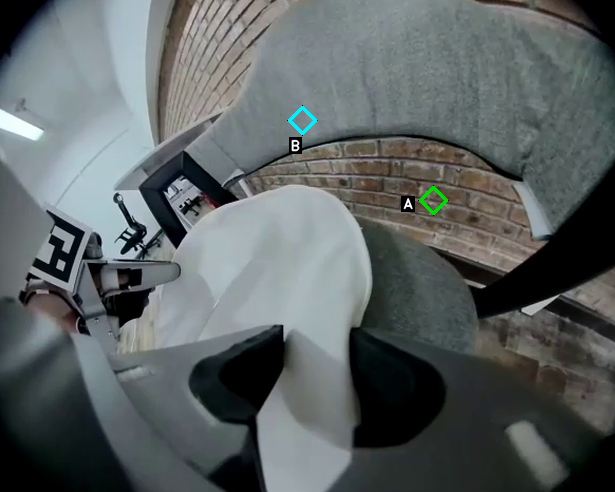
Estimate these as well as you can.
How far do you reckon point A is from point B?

39.8 centimetres

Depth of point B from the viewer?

23.2 centimetres

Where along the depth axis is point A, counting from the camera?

36.9 centimetres

